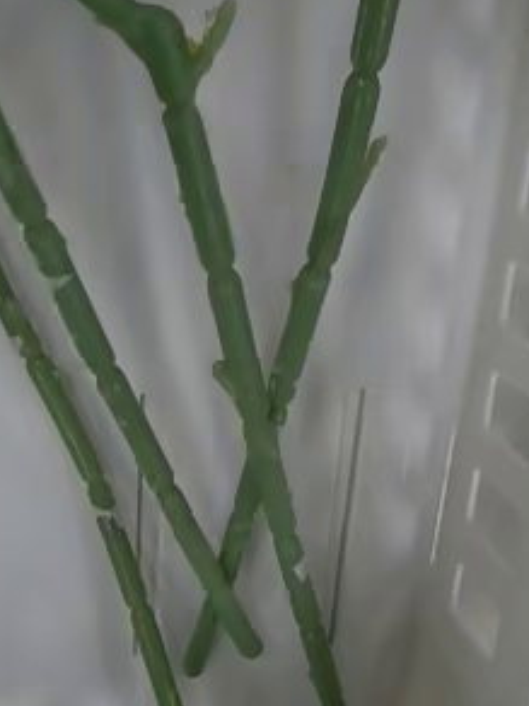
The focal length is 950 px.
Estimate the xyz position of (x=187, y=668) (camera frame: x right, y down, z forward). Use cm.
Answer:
(-2.0, 8.1, 24.2)

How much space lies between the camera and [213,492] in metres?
0.225

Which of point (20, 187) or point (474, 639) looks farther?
point (474, 639)

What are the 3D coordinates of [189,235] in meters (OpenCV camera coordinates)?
(-0.016, -0.025, 0.202)

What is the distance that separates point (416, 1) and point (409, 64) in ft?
0.040

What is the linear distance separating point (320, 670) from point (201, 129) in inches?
5.55

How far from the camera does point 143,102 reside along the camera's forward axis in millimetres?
190

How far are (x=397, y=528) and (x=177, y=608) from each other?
5.9 cm

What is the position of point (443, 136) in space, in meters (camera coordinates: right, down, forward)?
(0.038, -0.046, 0.203)

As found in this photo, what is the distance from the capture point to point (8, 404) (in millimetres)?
209

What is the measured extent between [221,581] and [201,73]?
119 millimetres

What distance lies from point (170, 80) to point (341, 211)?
0.149 ft

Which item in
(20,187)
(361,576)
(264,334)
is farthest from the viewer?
(361,576)

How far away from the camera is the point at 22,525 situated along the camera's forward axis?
0.725ft

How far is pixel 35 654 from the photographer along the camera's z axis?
0.235m

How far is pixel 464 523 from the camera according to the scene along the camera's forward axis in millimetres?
232

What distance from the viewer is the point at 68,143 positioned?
19.0 centimetres

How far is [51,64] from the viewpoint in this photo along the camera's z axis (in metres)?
0.184

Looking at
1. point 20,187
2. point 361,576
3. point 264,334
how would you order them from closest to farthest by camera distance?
point 20,187 < point 264,334 < point 361,576

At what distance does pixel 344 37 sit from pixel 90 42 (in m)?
0.051

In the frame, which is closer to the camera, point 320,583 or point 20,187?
point 20,187

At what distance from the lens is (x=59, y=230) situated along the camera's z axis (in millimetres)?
196
